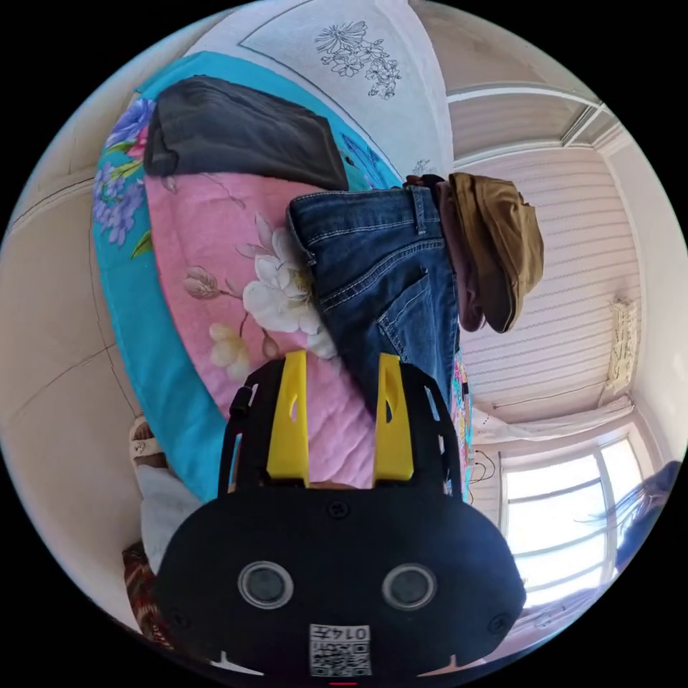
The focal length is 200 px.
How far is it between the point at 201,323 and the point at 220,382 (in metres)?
0.04

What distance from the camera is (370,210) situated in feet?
0.56

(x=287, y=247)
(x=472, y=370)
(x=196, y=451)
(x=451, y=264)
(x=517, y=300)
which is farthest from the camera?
(x=472, y=370)

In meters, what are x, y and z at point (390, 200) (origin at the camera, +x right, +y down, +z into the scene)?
(0.046, -0.162, 0.179)

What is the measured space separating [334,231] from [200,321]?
127 millimetres

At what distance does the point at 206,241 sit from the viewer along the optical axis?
0.11m

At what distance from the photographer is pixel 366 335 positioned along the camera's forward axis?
0.606ft

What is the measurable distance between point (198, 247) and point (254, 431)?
130 millimetres

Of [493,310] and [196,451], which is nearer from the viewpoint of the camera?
[196,451]

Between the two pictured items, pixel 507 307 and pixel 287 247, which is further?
pixel 507 307

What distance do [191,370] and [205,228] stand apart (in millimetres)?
105

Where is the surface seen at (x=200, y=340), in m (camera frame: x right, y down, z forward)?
(-0.099, -0.007, 0.116)

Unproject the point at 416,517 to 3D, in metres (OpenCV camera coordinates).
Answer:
(0.019, 0.046, 0.043)

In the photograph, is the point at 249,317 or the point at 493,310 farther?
the point at 493,310

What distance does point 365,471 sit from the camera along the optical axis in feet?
0.72

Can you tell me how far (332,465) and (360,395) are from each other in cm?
8.1

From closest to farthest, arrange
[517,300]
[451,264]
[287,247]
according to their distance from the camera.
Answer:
[287,247] < [517,300] < [451,264]

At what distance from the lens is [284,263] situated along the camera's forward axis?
16.2 centimetres

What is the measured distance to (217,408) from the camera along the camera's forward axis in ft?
0.41

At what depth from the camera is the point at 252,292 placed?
0.455 feet

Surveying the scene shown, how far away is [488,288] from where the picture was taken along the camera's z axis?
233 millimetres

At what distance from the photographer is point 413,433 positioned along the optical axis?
74 millimetres

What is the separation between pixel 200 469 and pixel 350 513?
14.8 centimetres
